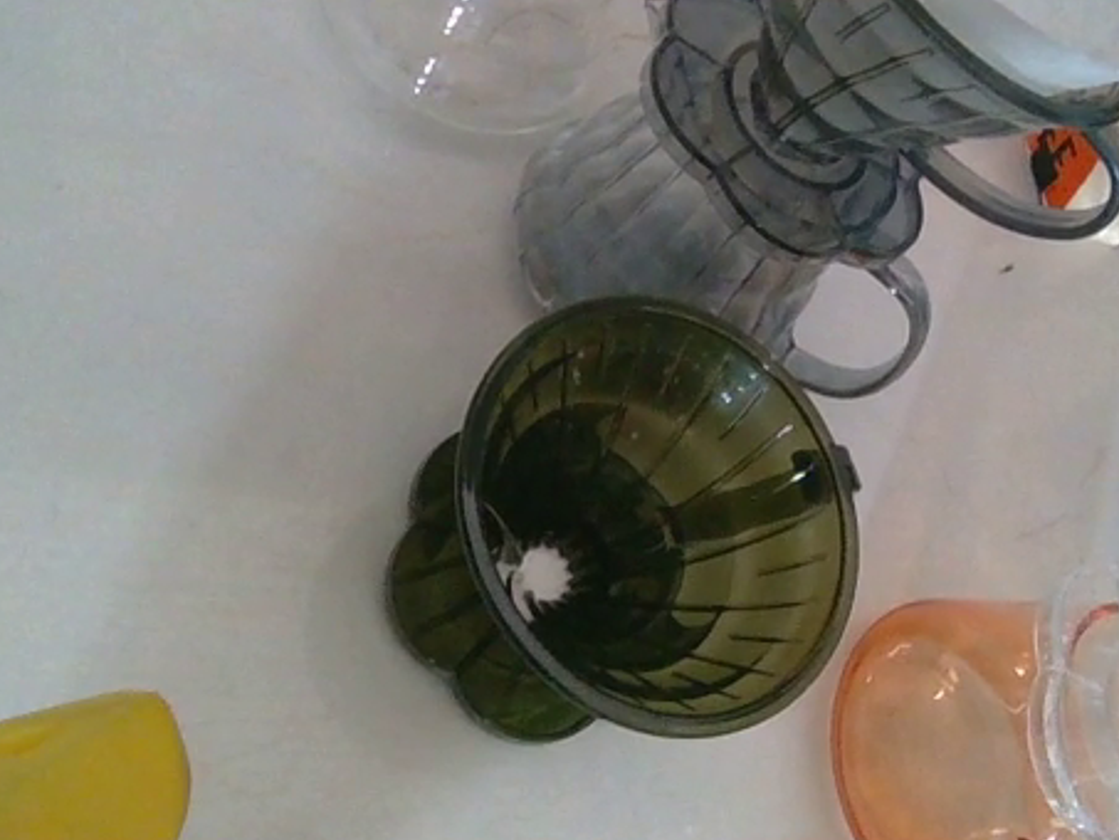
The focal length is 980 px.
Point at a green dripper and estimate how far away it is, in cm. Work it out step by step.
Location: (653, 517)
Edges: (414, 524), (853, 512)
Size in the image = √((853 − 414)² + (524 − 512)²) = 439 px
Physical size ≈ 11.8 cm
Distance from the camera = focal length × physical size / size in the image = 980 × 11.8 / 439 = 26.3 cm
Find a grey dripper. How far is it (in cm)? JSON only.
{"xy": [863, 8], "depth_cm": 19.6}
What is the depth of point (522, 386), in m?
0.230
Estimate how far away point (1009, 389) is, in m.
0.433
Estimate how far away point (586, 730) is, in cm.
27.9
